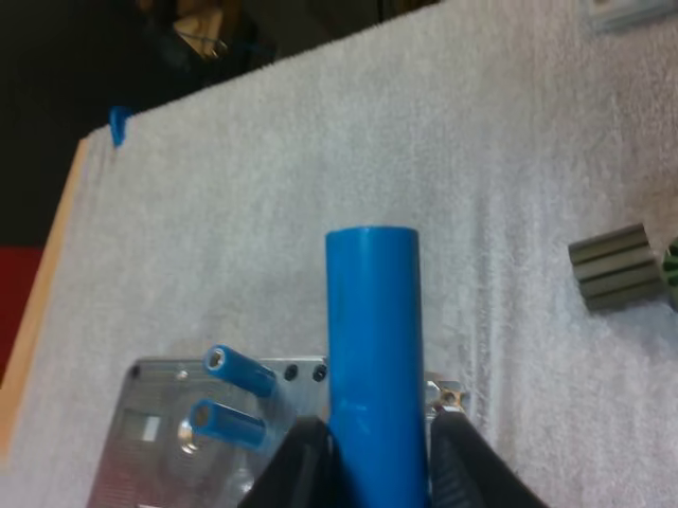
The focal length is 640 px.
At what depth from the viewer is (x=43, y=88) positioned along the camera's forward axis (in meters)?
0.974

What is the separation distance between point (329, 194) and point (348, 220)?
3.6cm

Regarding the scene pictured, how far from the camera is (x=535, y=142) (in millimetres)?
445

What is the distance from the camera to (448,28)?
53.5 centimetres

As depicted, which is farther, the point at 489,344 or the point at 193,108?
the point at 193,108

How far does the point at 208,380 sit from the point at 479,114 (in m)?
0.273

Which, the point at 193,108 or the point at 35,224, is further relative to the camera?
the point at 35,224

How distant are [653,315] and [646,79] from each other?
0.534ft

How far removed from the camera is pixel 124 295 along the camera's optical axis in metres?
0.613

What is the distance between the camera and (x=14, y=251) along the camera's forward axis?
3.186 feet

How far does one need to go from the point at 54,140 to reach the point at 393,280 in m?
1.018

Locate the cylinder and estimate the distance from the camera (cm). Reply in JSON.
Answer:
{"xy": [373, 350], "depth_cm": 9.9}

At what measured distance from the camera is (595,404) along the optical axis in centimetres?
35.5

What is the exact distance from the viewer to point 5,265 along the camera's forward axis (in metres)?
0.952

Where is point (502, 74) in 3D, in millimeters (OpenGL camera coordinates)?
(113, 143, -485)

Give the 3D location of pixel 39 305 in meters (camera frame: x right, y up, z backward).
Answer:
(-0.328, -0.041, -0.683)

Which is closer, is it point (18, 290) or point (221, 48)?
point (18, 290)

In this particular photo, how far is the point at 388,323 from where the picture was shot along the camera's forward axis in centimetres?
10.1

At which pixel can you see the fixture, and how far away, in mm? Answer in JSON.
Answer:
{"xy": [139, 424], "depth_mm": 449}
